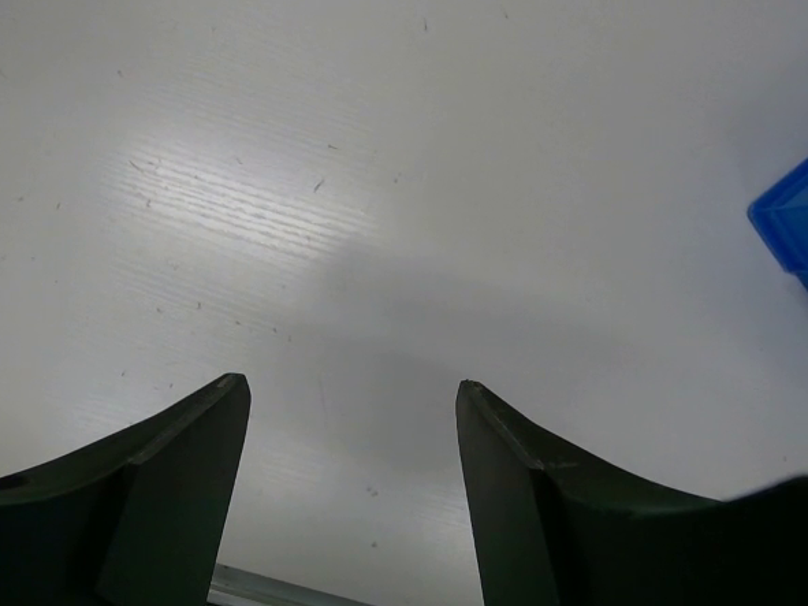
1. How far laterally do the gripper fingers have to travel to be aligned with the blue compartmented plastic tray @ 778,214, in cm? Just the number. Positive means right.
26.5
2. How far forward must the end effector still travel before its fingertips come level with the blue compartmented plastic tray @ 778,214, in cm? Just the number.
19.2
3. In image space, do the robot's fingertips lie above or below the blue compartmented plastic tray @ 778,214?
below
